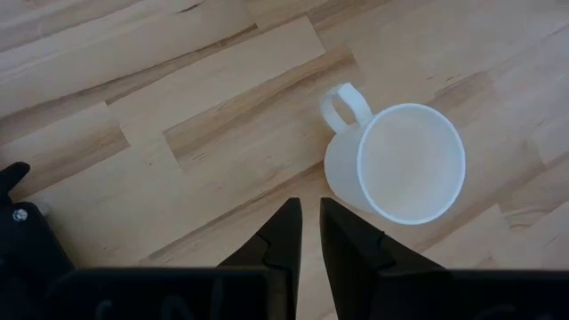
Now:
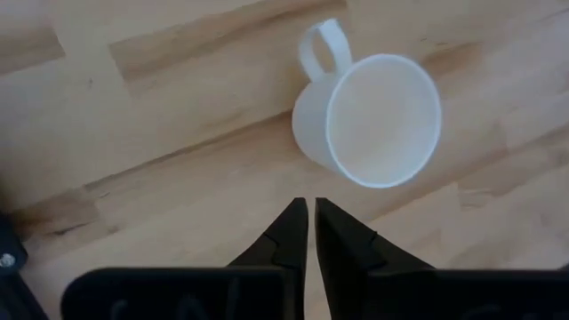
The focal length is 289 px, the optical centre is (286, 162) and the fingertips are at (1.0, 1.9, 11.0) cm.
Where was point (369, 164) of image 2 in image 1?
[404, 202]
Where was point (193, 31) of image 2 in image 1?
[230, 107]
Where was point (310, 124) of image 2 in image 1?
[343, 172]
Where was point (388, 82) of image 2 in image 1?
[407, 125]
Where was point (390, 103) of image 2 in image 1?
[413, 142]
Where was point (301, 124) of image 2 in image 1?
[334, 172]
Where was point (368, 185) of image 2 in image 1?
[408, 222]
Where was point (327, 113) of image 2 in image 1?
[357, 163]
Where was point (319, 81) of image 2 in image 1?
[344, 132]
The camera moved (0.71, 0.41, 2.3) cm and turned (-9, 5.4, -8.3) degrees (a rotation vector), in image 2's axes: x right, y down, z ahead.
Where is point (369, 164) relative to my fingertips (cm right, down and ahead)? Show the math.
In image 1: (404, 202)
Lens distortion: small
Without the rotation = (404, 202) rotated by (9, -5.4, 8.3) degrees = (369, 170)
Shift in y = 170 - 164 = 6 px, too small to triangulate
Depth by eye: about 21.9 cm
Right of the camera = (x - centre x) * depth / focal length = (369 - 286) * 21.9 / 289 = 6.3 cm
Down from the camera = (y - centre y) * depth / focal length = (164 - 162) * 21.9 / 289 = 0.2 cm
Offset = (right, down, depth) - fingertips = (6.3, 0.2, 21.9) - (1.0, 1.9, 11.0) = (5.3, -1.7, 10.9) cm
If I closed now, would that point be between the fingertips? no
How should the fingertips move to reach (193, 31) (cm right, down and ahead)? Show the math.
In image 1: (230, 107)
Lens distortion: small
Without the rotation = (230, 107) rotated by (9, -5.4, 8.3) degrees = (210, 46)
Shift in x = 210 - 193 = 17 px
Pixels from centre = 210 - 286 = -76 px
Depth = (focal length * move right - pixels from centre * move ahead) / shift = (289 * 0.71 - (-76) * 2.3) / 17 = (205.19 - (-174.8)) / 17 = 379.99 / 17 = 22.4 cm
Right of the camera: about -7.3 cm
Down from the camera: about -10.3 cm
Offset = (right, down, depth) - fingertips = (-7.3, -10.3, 22.4) - (1.0, 1.9, 11.0) = (-8.3, -12.2, 11.4) cm
If I closed now, would that point be between the fingertips? no
